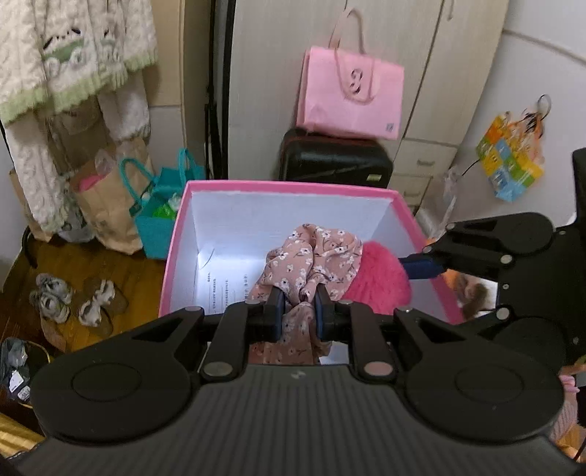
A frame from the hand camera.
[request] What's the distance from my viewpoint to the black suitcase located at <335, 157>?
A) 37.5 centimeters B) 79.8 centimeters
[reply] B) 79.8 centimeters
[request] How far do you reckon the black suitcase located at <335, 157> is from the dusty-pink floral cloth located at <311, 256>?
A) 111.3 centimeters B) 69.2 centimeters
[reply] B) 69.2 centimeters
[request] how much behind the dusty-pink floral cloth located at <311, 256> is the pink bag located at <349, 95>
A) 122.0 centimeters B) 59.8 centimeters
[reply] B) 59.8 centimeters
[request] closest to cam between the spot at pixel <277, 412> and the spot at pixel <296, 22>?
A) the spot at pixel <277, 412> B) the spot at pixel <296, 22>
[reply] A) the spot at pixel <277, 412>
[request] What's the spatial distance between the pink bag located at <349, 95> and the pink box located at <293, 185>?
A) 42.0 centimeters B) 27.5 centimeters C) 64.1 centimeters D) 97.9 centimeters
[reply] C) 64.1 centimeters
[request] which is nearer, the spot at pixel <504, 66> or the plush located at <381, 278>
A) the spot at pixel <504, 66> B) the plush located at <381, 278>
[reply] B) the plush located at <381, 278>
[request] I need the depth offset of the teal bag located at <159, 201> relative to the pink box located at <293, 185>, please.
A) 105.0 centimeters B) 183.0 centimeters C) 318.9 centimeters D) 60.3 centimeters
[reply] D) 60.3 centimeters
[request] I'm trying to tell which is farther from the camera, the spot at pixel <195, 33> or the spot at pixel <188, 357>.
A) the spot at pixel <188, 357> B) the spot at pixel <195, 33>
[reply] B) the spot at pixel <195, 33>
